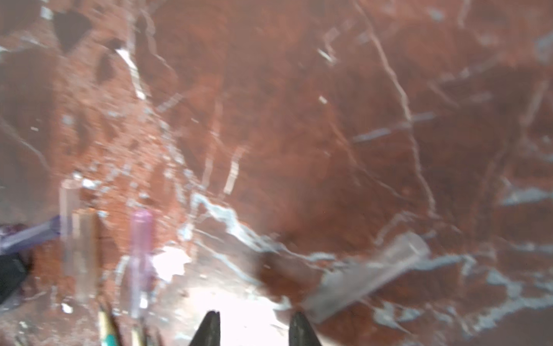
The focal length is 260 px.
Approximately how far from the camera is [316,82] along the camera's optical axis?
105 mm

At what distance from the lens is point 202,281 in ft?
0.390

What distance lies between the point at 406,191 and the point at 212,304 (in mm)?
94

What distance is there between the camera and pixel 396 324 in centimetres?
10.1

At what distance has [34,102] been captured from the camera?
141mm

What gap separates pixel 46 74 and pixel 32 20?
0.032 m

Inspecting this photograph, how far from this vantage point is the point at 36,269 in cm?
14.5

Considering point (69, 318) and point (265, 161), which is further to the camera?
point (69, 318)

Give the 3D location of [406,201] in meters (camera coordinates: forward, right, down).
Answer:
(0.099, 0.047, 0.010)

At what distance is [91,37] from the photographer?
5.11 inches

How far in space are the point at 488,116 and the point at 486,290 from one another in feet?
0.179

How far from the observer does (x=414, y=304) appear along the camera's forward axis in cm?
9.9

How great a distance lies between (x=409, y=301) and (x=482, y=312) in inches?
0.87

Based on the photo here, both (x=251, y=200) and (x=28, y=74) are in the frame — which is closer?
(x=251, y=200)

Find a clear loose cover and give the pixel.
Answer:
[366,278]

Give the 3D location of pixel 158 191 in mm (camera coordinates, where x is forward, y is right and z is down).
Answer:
(123, -59, 9)

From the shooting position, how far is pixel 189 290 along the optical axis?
12.1cm

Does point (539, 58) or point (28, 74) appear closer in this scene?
point (539, 58)
